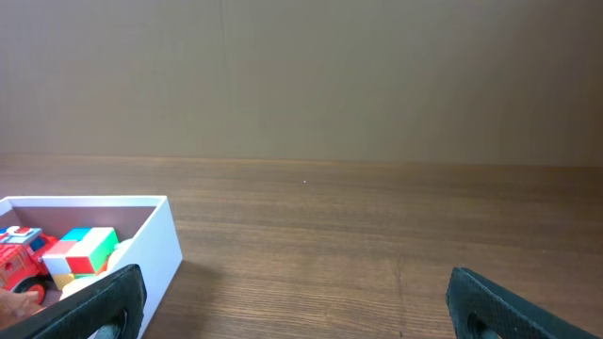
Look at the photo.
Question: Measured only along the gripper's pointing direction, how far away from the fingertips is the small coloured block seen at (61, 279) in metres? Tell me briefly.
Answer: Approx. 0.168 meters.

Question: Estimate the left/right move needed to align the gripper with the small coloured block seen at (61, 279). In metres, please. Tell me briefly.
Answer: Maybe 0.251 meters left.

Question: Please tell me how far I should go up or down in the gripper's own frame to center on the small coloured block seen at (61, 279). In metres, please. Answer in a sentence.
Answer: The gripper should go 0.167 meters down.

